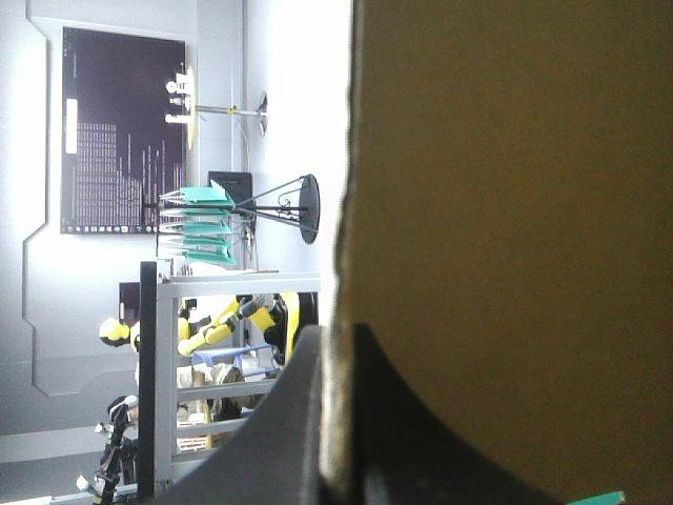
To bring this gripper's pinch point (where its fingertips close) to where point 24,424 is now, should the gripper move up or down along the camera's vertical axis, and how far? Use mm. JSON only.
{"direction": "down", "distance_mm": 1964}

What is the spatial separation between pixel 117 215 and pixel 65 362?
163.4 centimetres

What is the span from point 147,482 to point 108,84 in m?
5.201

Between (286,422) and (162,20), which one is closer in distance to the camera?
(286,422)

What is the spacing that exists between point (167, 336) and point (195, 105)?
4800 mm

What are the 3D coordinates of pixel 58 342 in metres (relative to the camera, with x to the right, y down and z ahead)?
(-2.872, 1.212, 5.509)

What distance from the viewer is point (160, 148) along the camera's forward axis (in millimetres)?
6043

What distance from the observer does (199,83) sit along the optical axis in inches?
247.04

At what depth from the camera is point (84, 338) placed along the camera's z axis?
220.08 inches

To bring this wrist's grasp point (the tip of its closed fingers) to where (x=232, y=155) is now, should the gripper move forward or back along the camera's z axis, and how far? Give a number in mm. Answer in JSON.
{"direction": "forward", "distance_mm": 6123}

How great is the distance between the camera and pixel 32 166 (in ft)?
18.487

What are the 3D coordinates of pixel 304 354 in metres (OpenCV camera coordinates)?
(-0.005, 0.025, 0.100)

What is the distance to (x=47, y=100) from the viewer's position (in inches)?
226.58

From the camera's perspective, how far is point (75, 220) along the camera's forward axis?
18.694ft

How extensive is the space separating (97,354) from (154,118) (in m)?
2.695

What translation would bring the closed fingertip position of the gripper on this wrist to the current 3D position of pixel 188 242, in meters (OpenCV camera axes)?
(-1.213, 0.100, 4.276)

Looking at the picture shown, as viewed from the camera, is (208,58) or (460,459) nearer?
(460,459)

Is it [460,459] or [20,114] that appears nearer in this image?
[460,459]

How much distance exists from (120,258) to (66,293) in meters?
0.633

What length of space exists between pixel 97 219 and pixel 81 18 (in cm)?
230.2

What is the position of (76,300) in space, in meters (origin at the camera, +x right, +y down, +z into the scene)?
(-2.737, 0.785, 5.609)

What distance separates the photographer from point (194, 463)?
212.9 cm

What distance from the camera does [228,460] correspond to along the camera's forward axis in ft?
0.224

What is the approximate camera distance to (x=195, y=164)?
6126 millimetres

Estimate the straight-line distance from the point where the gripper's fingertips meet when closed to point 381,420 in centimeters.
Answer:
4.3
